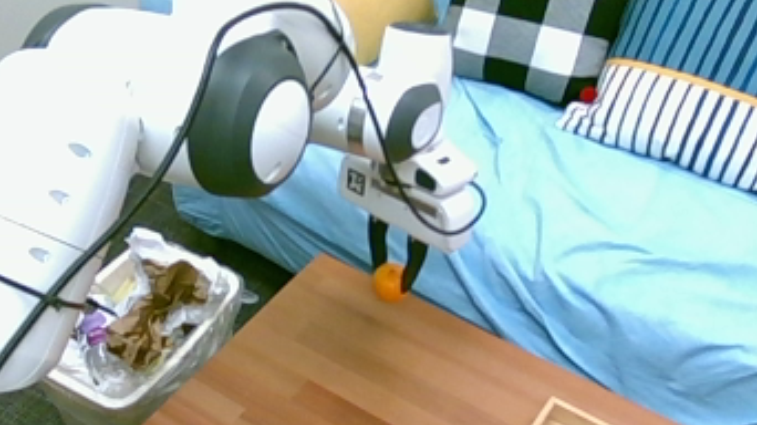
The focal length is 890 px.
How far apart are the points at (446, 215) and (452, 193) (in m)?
0.027
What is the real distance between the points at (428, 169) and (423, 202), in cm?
5.6
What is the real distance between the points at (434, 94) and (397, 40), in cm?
7.3
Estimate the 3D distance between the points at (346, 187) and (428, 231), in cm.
14.3
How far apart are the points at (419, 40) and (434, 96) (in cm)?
6.4
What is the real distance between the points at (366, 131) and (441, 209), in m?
0.163
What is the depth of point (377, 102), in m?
0.945
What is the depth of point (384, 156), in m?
0.961
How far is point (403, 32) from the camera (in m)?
0.983
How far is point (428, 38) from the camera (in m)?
0.977
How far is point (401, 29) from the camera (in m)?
0.988
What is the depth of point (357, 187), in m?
1.170
